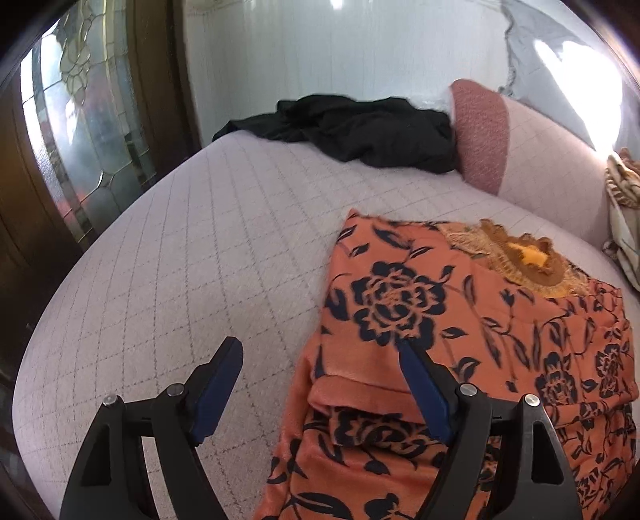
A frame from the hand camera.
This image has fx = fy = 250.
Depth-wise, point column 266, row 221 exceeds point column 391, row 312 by 106 millimetres.
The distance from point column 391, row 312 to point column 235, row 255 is 154 millimetres.
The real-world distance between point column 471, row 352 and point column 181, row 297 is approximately 235 millimetres.
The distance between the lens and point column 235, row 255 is 228 millimetres.
